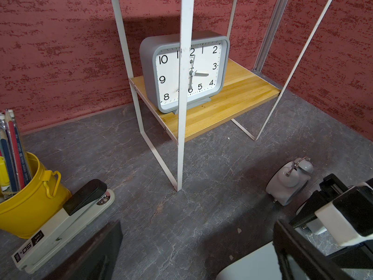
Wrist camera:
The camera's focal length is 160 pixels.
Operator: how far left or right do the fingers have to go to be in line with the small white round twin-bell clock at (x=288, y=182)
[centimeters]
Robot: 17.8 to the right
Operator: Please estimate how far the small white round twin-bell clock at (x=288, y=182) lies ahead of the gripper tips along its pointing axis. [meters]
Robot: 0.171
